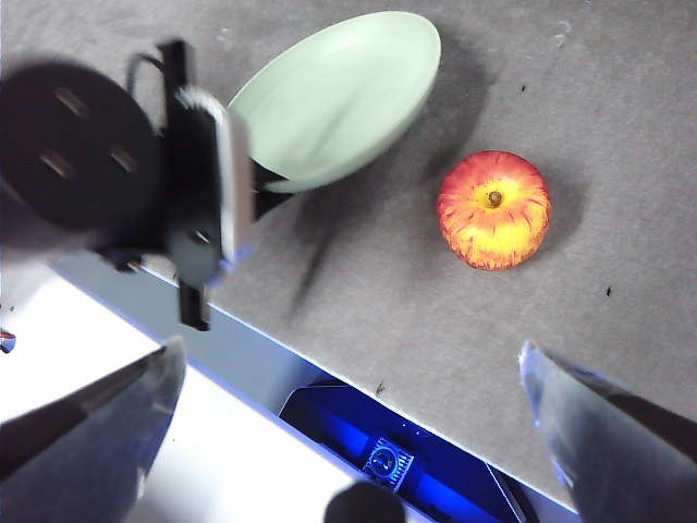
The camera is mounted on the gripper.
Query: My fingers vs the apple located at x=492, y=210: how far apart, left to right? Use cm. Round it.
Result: From here, 8 cm to the right.
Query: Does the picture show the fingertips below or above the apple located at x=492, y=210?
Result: The fingertips appear below the apple located at x=492, y=210 in the picture.
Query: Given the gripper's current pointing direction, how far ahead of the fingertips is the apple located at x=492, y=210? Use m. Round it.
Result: 0.16 m.
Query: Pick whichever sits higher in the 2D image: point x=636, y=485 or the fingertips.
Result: In the 2D image, the fingertips appear higher than point x=636, y=485.
